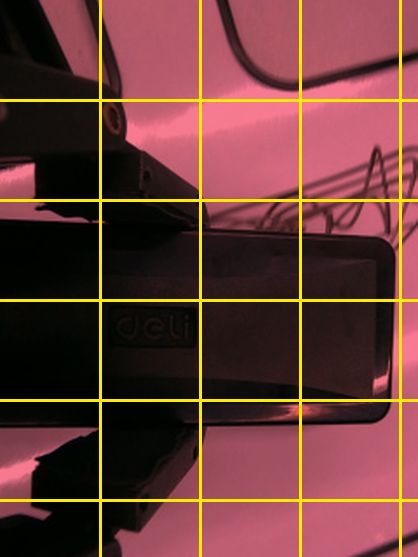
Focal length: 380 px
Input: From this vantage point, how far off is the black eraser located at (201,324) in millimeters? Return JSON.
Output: {"value_mm": 81}
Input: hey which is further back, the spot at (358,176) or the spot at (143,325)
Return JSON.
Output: {"value": "spot at (358,176)"}
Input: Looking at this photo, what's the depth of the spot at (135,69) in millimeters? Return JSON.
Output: {"value_mm": 117}
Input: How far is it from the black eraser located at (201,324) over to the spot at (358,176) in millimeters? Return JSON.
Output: {"value_mm": 82}
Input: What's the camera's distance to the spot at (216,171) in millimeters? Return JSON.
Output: {"value_mm": 121}
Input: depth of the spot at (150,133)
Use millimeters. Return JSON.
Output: {"value_mm": 118}
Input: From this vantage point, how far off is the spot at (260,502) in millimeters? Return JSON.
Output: {"value_mm": 127}
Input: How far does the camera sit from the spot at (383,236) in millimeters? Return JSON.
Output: {"value_mm": 128}
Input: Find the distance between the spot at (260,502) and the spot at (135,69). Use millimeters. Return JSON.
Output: {"value_mm": 147}
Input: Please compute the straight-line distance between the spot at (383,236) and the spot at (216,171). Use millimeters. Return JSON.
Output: {"value_mm": 61}
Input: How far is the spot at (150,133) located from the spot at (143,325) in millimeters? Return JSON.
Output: {"value_mm": 68}
